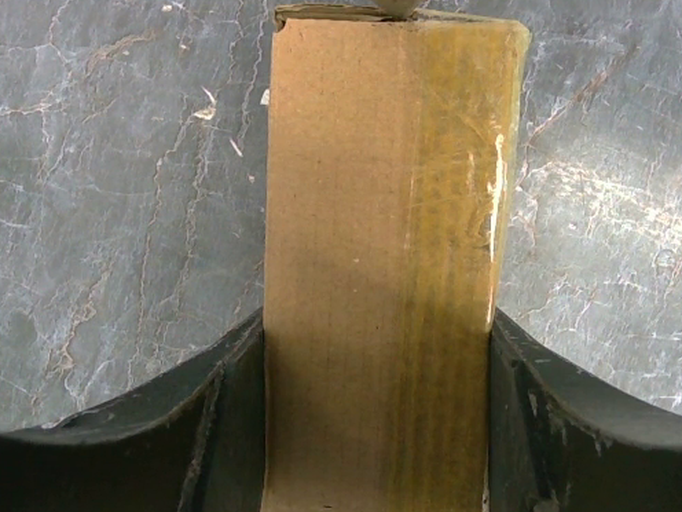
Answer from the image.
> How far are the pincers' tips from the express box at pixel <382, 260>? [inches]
1.4 in.
